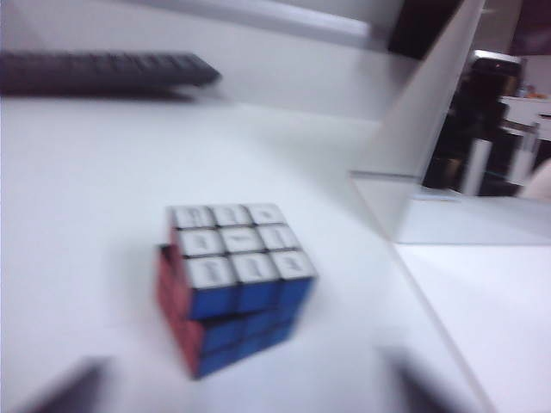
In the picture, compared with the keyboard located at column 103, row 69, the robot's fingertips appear lower.
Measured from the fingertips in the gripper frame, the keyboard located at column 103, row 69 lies 17.7 cm to the left, 0.9 cm up and 35.3 cm forward.
